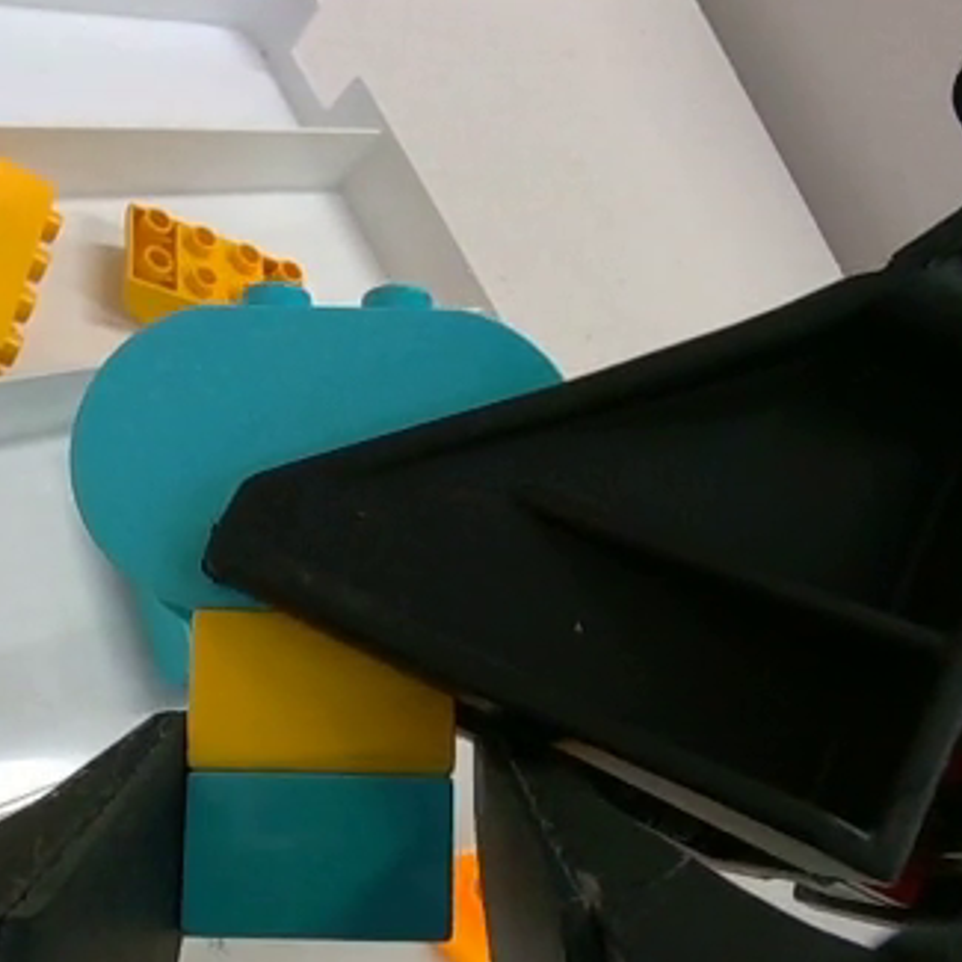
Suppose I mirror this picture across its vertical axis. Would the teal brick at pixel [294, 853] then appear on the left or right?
right
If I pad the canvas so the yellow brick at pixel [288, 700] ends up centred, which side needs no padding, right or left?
right
